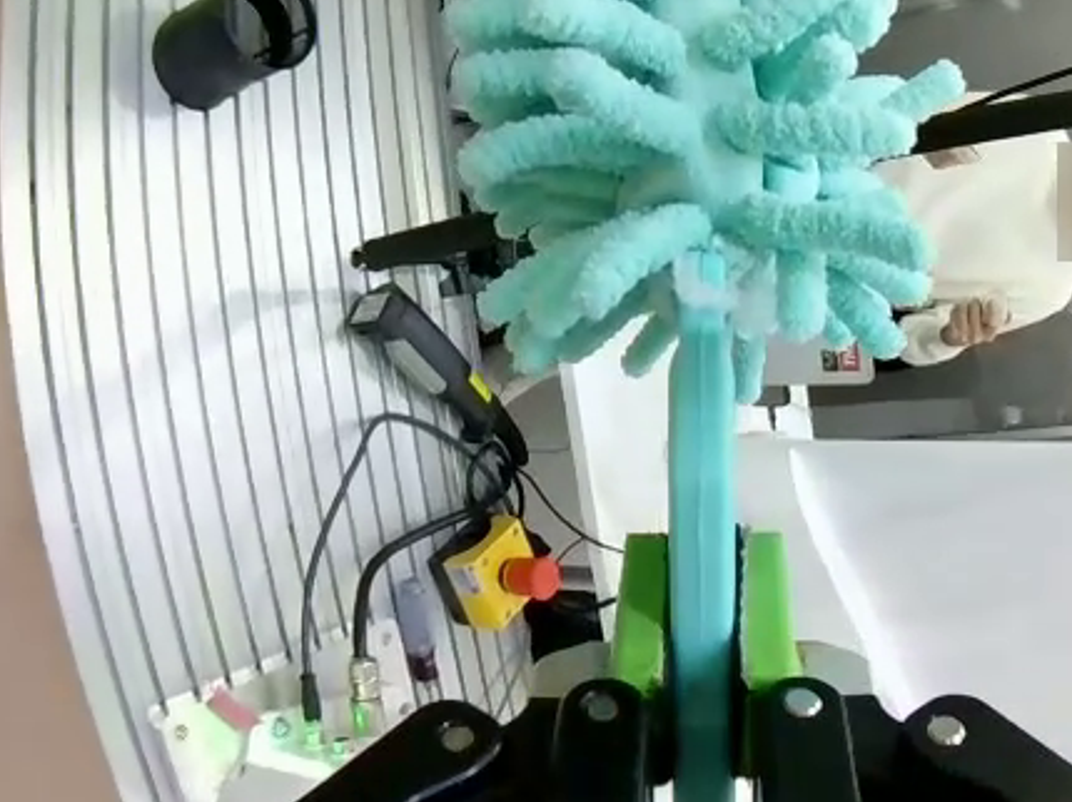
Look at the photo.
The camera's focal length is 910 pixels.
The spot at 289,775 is 6.5 cm above the table.
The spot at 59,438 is 0.0 cm above the table.
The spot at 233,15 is 6.6 cm above the table.
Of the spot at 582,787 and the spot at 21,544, the spot at 582,787 is higher.
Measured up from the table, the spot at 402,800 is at 50.6 cm.
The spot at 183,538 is 0.0 cm above the table.
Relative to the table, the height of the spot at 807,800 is 54.3 cm.
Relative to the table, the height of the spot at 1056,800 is 56.8 cm.
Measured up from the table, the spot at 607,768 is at 52.2 cm.
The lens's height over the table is 57.7 cm.
